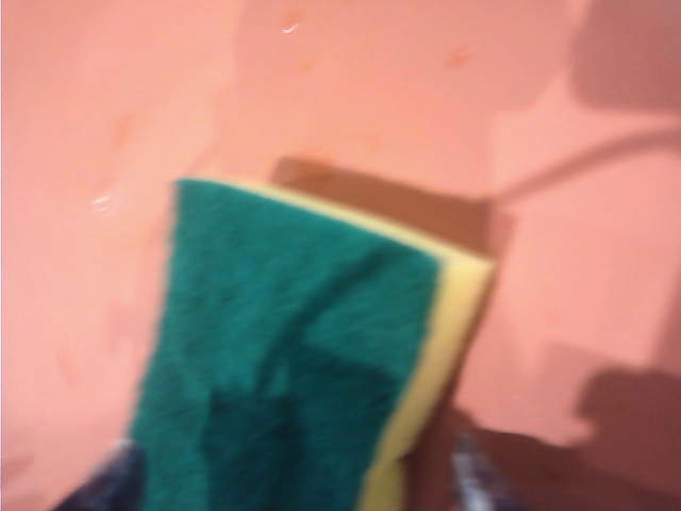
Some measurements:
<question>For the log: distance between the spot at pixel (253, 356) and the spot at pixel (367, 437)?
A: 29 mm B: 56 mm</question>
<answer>A</answer>
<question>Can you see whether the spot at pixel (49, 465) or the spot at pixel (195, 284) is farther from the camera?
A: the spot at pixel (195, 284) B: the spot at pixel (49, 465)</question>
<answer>B</answer>
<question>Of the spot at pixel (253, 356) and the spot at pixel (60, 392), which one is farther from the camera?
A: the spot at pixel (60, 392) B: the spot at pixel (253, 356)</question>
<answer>A</answer>
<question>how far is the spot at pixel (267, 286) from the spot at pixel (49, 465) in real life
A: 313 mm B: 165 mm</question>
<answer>B</answer>
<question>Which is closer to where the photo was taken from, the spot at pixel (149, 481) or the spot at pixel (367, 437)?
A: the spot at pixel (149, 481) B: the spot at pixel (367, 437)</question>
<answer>B</answer>
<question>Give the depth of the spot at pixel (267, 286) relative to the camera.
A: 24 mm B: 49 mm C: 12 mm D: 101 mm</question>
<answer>D</answer>
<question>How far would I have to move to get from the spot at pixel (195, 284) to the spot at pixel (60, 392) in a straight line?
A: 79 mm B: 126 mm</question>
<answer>B</answer>
